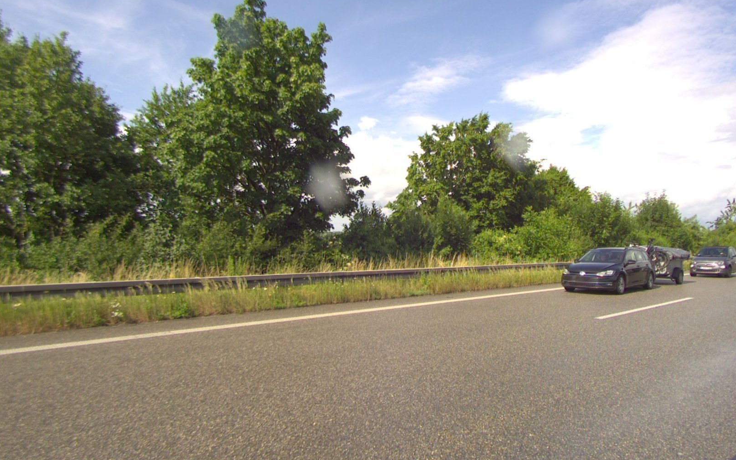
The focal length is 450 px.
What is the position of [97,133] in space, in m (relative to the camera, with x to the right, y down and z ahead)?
(-9.38, -3.20, 16.11)

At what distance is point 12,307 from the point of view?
7.64 metres

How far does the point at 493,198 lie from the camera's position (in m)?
33.7

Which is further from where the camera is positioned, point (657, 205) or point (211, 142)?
point (657, 205)

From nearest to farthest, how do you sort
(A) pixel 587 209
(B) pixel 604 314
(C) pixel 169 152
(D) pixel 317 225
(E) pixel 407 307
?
(B) pixel 604 314
(E) pixel 407 307
(C) pixel 169 152
(D) pixel 317 225
(A) pixel 587 209

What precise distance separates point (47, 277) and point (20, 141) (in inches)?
229

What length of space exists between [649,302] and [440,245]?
951 cm

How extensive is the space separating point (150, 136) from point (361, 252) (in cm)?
1218

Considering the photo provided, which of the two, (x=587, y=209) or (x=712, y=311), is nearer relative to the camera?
(x=712, y=311)

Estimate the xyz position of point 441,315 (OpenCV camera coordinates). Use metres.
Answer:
(1.50, 1.69, 9.17)

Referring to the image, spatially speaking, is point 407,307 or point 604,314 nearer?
point 604,314

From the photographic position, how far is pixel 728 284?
16227 millimetres

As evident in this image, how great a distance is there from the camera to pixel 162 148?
12398 mm

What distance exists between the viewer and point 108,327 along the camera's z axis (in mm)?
7995

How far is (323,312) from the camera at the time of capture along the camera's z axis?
9.84 m

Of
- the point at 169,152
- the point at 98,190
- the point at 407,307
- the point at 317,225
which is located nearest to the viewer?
the point at 407,307

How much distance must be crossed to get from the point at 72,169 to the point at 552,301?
1582 cm

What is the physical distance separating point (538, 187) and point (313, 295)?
82.6 ft

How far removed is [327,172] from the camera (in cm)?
1507

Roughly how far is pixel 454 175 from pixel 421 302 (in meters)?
22.8

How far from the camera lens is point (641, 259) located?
1409 centimetres

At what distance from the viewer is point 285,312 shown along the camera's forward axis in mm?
9708

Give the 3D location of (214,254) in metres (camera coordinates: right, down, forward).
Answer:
(-4.30, 0.67, 12.82)
